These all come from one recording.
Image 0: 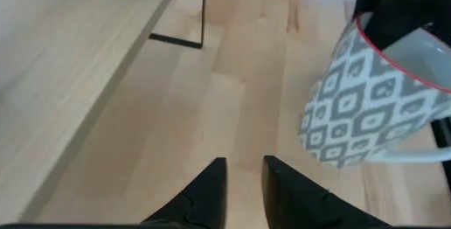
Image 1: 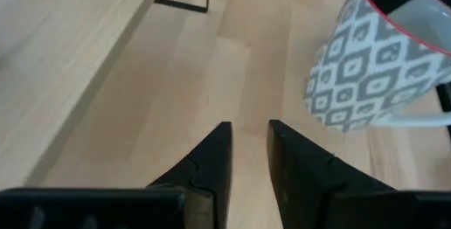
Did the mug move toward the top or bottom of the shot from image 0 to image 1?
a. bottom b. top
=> b.
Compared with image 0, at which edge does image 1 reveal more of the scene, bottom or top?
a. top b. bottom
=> b.
